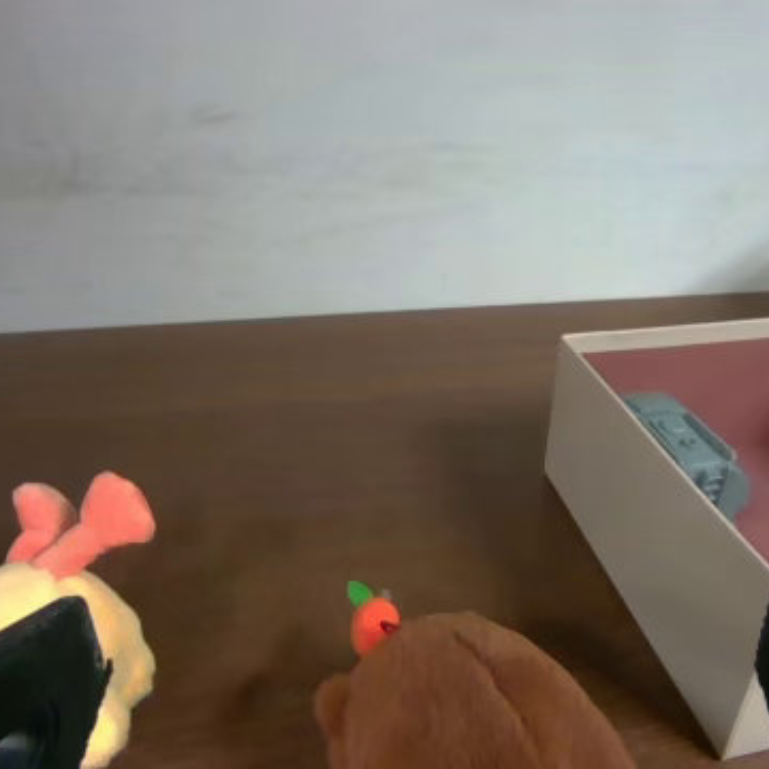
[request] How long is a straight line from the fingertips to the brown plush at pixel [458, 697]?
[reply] 10.6 cm
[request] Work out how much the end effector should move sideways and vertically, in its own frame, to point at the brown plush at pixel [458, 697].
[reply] right by 0.6 cm and down by 8.7 cm
